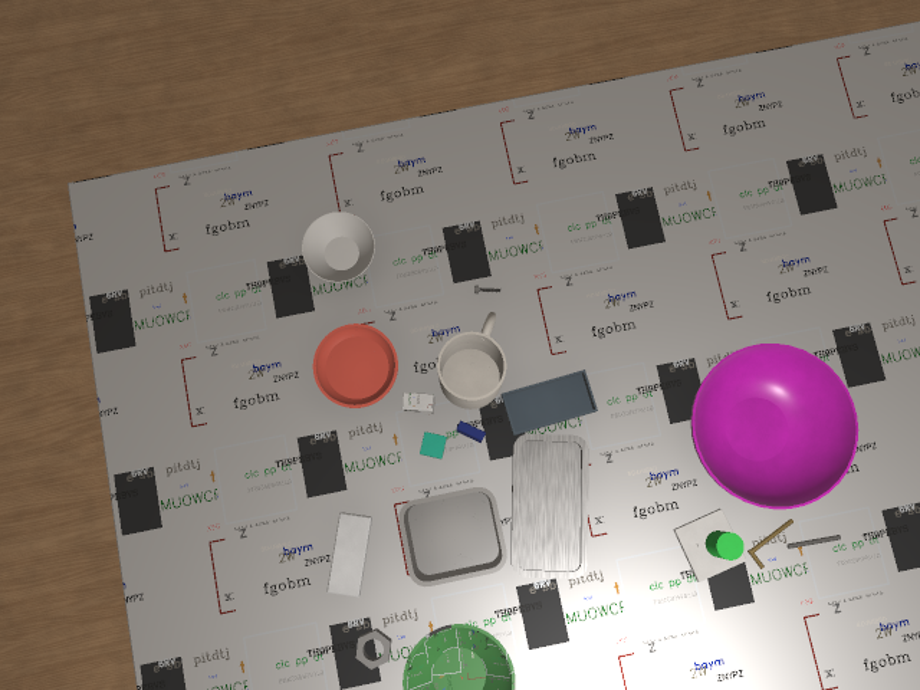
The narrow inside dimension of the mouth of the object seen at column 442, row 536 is 8.6 cm.
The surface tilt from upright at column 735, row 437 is 89°.
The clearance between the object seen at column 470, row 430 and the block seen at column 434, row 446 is 1.4 cm.
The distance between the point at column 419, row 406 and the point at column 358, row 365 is 10.9 cm.
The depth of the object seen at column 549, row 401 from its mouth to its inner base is 1.8 cm.
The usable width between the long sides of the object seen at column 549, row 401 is 4.8 cm.
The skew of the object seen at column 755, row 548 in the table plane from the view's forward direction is 54°.
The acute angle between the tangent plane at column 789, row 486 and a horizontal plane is 50°.
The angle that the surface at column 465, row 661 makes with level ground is 0°.
